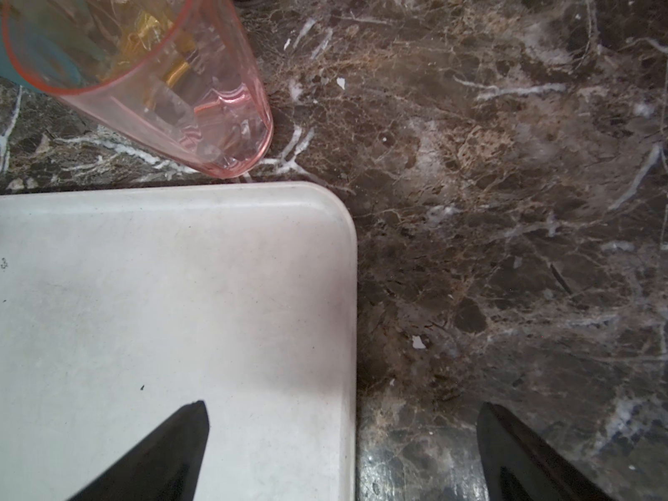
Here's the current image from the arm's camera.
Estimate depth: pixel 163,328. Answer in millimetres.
approx. 174 millimetres
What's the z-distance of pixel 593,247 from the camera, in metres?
approx. 0.144 metres
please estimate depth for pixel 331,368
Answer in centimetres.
approx. 15.3 centimetres
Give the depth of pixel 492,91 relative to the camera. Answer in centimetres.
approx. 16.7 centimetres
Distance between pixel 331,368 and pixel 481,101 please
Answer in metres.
approx. 0.169 metres
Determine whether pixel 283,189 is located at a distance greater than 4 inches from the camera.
yes
